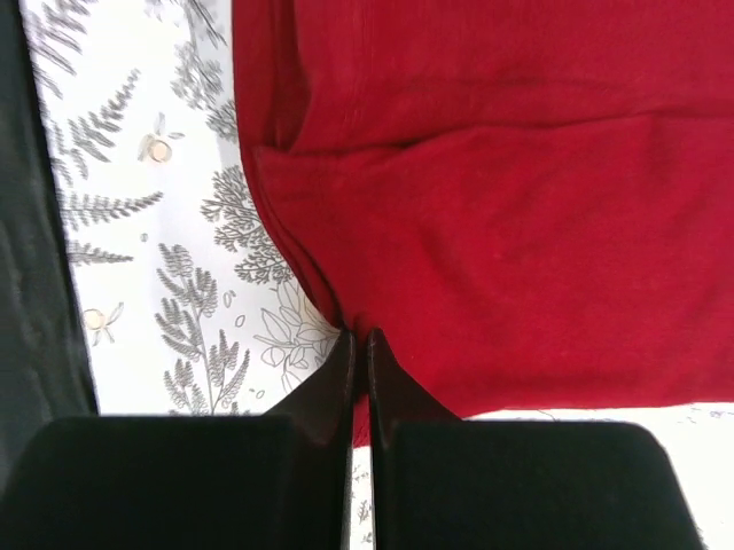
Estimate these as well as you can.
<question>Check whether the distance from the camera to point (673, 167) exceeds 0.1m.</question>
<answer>yes</answer>
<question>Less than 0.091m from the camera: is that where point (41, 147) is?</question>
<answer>no</answer>
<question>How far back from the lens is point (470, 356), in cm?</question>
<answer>approximately 19.3cm</answer>
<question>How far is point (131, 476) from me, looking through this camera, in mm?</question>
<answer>approximately 31mm</answer>
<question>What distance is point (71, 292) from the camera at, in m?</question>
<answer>approximately 0.176m</answer>
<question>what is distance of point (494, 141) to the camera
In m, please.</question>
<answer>approximately 0.169m</answer>
